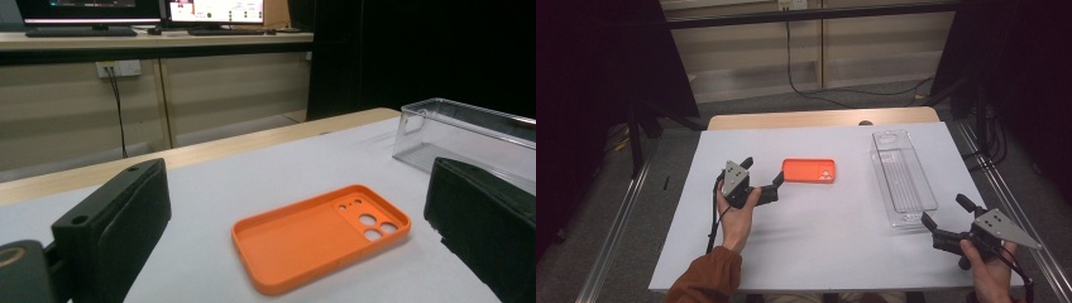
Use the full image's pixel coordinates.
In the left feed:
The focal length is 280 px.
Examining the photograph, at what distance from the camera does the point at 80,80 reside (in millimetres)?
1154

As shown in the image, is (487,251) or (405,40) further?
(405,40)

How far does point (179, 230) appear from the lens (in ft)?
0.822

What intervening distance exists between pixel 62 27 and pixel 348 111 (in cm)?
153.2

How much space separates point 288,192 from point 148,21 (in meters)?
1.586

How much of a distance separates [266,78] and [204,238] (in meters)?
1.537

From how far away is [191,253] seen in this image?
228 millimetres

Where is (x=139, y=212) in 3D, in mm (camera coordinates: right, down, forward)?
(-35, 16, 74)

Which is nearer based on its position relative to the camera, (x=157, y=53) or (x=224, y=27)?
(x=157, y=53)

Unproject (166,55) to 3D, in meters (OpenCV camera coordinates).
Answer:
(-0.357, -0.335, 0.954)

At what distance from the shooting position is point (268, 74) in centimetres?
168.9

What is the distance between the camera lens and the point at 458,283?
206mm

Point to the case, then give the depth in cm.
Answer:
(322,235), 24.5 cm

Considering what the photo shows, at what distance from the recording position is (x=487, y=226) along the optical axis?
0.226ft

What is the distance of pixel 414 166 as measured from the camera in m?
0.366

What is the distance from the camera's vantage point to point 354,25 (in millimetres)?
1299

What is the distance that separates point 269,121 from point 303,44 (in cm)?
72.3

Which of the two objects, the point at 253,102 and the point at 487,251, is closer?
the point at 487,251
